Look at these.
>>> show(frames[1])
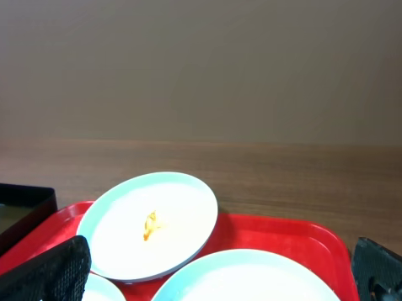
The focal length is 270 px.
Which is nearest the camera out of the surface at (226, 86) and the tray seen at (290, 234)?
tray seen at (290, 234)
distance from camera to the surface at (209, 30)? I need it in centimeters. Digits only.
54.2
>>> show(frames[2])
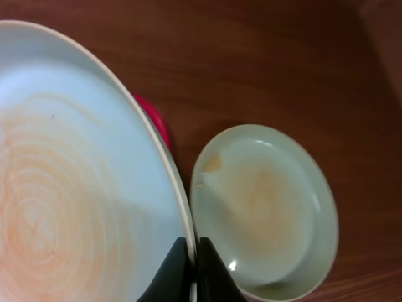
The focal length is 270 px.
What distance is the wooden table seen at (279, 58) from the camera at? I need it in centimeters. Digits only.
42.5
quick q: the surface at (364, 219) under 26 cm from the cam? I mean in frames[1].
No.
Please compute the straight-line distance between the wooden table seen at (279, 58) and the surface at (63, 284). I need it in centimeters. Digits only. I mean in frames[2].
41.0
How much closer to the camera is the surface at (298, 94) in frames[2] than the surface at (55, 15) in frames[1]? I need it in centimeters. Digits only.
20.3
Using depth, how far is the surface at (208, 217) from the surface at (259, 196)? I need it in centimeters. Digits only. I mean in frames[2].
7.0
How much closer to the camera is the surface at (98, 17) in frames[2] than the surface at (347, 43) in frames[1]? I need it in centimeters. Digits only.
17.7
